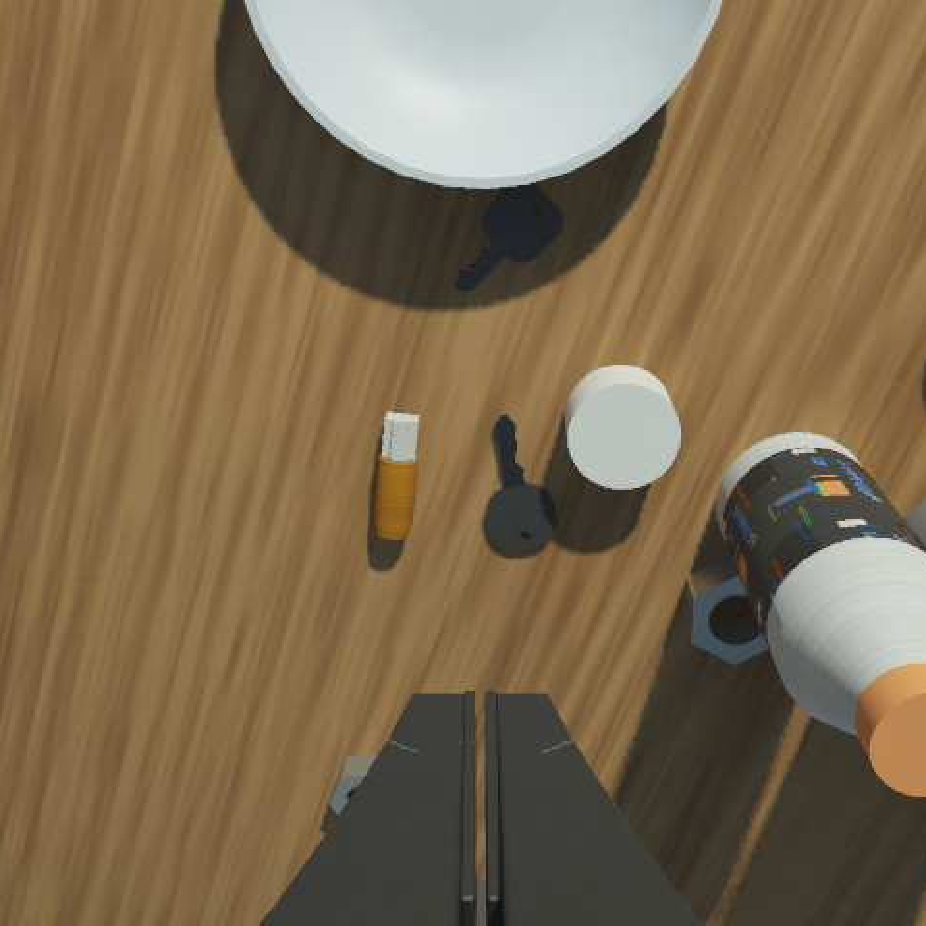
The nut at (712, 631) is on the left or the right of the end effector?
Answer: right
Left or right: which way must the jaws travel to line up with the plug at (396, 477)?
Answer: left
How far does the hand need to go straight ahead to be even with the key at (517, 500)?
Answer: around 28.9 centimetres
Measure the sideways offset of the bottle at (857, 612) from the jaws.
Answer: 9.9 centimetres right
